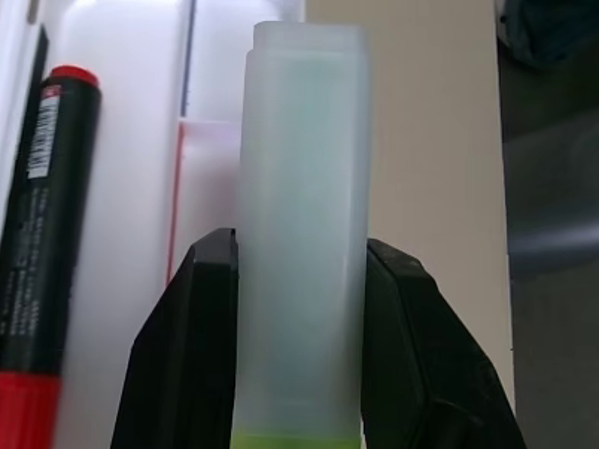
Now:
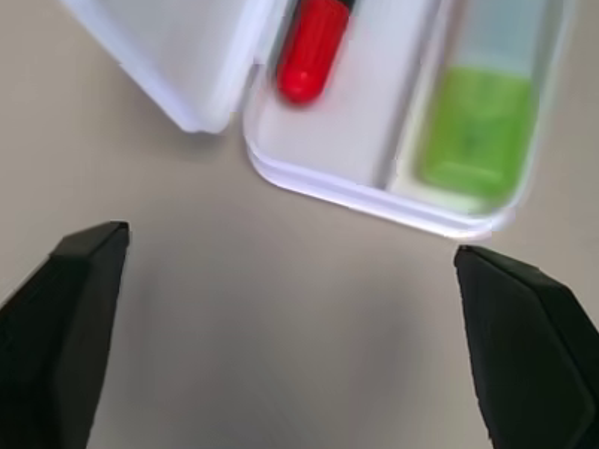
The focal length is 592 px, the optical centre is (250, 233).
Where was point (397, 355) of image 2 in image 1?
out of view
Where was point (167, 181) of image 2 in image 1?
out of view
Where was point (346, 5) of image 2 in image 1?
[51, 370]
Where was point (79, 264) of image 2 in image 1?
on the gripper
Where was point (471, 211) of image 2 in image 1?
out of view
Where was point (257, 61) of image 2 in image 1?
out of view
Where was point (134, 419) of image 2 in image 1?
out of view
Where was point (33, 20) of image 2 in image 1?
out of view
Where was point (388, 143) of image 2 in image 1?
out of view
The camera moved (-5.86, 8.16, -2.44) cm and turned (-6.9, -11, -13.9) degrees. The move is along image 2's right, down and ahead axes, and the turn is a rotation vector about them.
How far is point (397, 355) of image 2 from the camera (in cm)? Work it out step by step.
Match in image 1: out of view, so can't triangulate
Depth ≈ 17.1 cm
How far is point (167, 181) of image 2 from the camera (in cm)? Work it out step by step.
Match in image 1: out of view, so can't triangulate
Depth ≈ 19.1 cm
